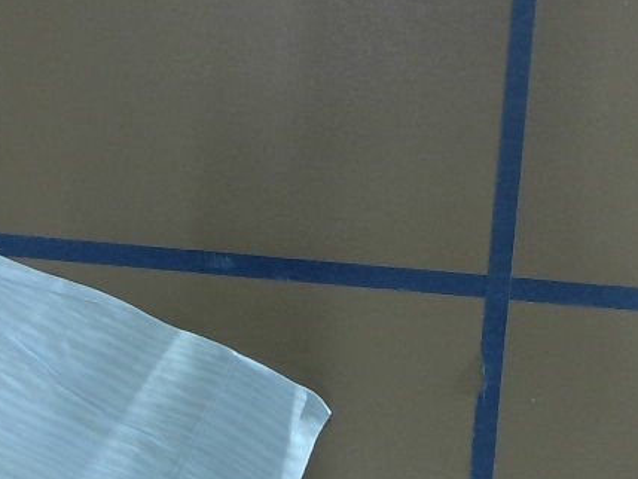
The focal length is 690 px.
<question>How far away from the viewer does the point at column 243, row 357 sit?</question>
<answer>30.0 centimeters.</answer>
<question>Depth of the point at column 350, row 261 from the viewer?</question>
<answer>The point at column 350, row 261 sits about 30.1 centimeters away.</answer>
<question>camera to the point at column 442, row 84 distance pls</question>
<answer>Roughly 30.3 centimeters from the viewpoint.</answer>
<question>distance camera the point at column 180, row 371</question>
<answer>30.0 centimeters, roughly.</answer>
